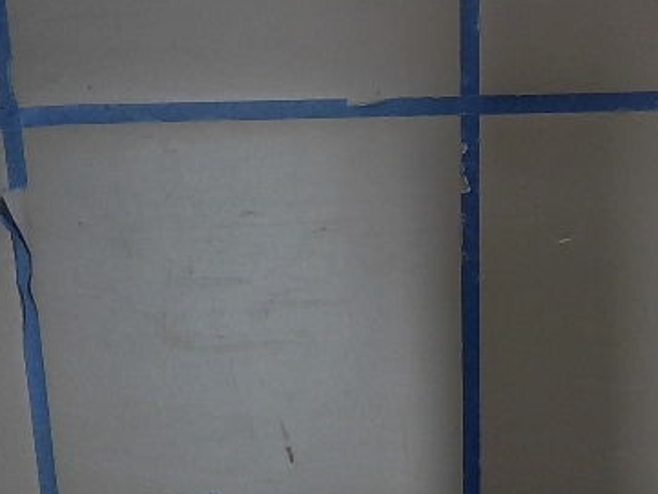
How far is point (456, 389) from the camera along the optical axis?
471 mm

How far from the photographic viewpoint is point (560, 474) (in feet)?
1.567

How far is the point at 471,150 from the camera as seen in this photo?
0.441 m

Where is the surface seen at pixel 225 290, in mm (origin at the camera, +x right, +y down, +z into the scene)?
(-56, 24, 468)

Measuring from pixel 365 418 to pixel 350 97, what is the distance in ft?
0.586

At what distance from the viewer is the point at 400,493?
1.598ft

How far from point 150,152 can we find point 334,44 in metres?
0.112

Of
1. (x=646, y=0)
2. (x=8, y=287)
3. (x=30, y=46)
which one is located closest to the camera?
(x=646, y=0)

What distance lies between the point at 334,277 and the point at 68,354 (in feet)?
0.502

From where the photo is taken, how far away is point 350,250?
0.458 m

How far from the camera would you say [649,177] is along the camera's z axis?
17.21 inches

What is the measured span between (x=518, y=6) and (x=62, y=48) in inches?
9.26

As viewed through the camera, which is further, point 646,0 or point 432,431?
point 432,431

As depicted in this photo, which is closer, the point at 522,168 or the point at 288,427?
the point at 522,168

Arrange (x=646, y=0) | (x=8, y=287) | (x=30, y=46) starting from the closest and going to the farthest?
(x=646, y=0) → (x=30, y=46) → (x=8, y=287)

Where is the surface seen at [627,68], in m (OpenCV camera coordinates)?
(0.155, -0.093, 0.425)

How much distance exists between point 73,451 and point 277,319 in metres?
0.140

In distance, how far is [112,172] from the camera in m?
0.458

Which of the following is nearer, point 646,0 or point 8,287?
point 646,0

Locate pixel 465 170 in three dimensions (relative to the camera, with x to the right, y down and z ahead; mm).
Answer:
(72, -41, 443)

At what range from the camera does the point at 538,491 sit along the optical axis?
0.481 m

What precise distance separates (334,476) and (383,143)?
19.2 cm

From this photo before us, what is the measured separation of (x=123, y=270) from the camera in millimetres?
469
